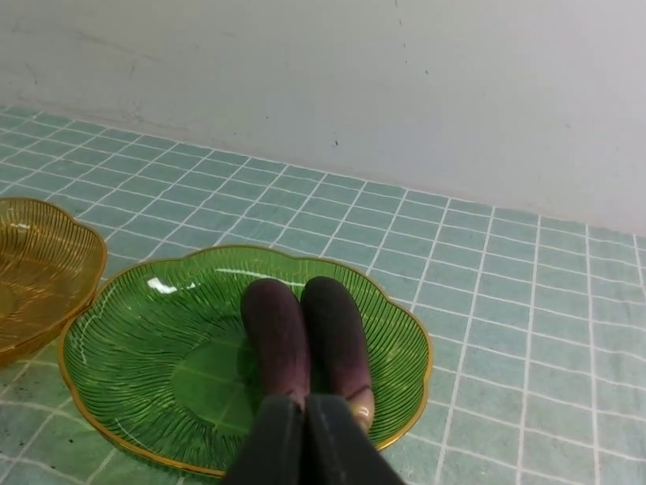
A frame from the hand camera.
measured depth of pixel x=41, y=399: 0.465 m
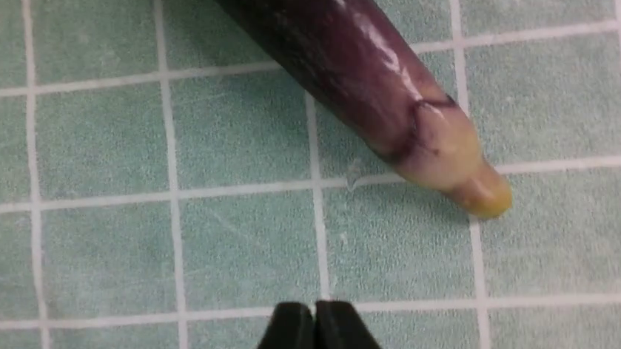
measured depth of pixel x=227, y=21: 0.226 m
